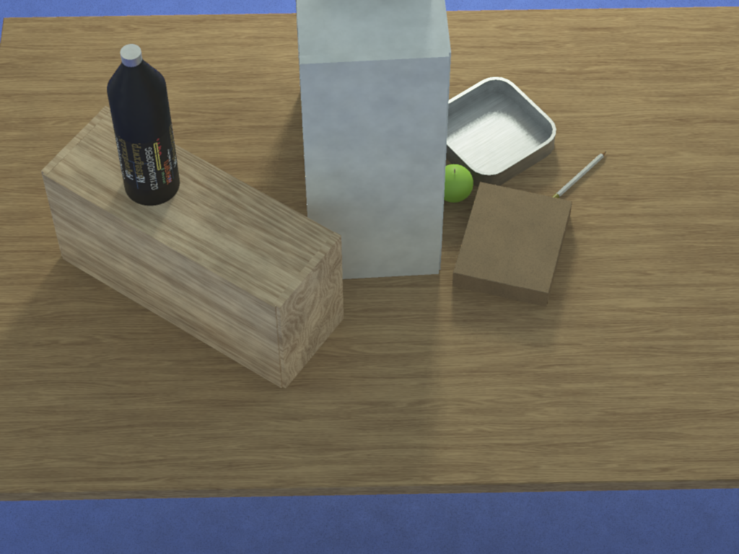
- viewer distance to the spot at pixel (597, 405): 2.96 metres.
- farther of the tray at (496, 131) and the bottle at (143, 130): The tray.
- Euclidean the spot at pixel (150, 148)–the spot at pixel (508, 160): 0.73 metres.
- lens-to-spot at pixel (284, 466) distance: 2.89 metres.
